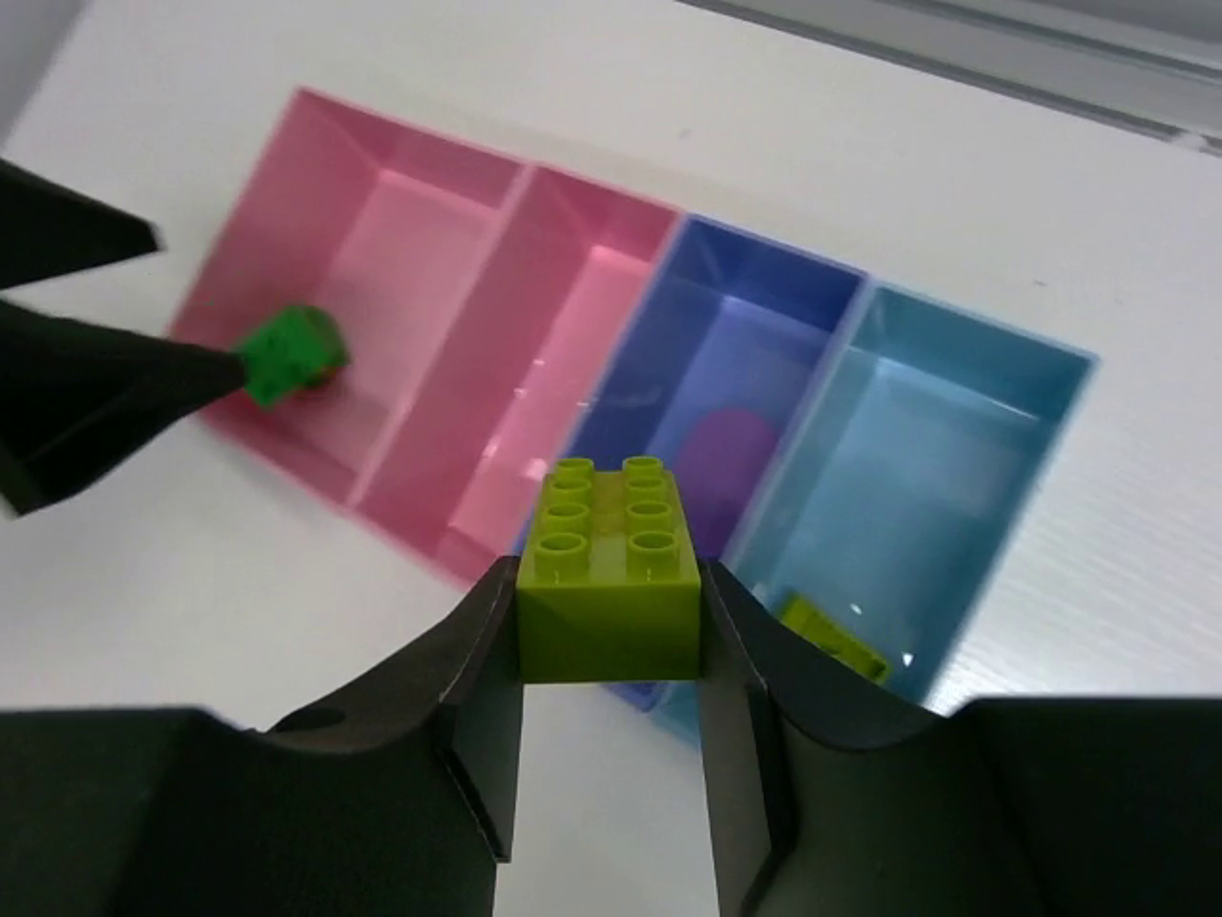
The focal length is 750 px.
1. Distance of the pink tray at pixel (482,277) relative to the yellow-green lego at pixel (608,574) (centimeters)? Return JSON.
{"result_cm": 21.4}
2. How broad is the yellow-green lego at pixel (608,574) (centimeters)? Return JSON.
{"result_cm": 3.1}
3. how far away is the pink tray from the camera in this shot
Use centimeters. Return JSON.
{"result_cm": 31.0}
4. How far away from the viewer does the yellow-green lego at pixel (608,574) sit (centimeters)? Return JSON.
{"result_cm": 12.8}
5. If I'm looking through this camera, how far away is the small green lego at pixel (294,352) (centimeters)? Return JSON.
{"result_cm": 37.7}
